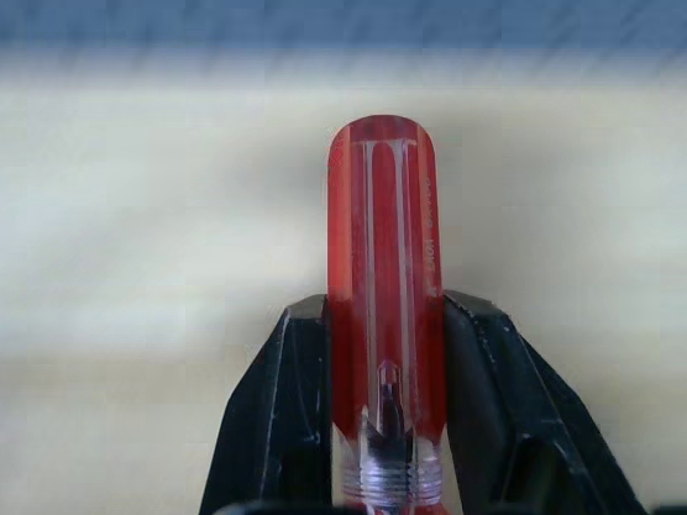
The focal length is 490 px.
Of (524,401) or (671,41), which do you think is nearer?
(524,401)

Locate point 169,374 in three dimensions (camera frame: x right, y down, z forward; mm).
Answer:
(-46, 31, 130)

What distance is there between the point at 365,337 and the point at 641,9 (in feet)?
0.481

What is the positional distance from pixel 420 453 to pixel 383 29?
0.132 m

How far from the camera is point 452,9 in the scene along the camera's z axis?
15.3 cm

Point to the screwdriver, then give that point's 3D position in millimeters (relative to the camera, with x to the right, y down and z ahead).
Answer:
(383, 252), at (8, -1, 93)

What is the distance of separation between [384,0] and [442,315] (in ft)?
0.352

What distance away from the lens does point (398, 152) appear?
0.098 meters

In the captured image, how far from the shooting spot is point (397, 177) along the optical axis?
0.317 feet

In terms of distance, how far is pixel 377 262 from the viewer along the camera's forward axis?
0.092m

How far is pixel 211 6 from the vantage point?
15.0cm

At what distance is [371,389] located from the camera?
87 mm

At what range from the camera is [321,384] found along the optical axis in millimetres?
71

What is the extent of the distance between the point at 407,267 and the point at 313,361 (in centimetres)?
2.8

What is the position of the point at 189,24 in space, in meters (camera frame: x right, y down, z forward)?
(-0.049, -0.074, 0.155)

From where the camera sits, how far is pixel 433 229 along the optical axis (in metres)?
0.097

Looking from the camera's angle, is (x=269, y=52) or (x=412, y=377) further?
(x=269, y=52)
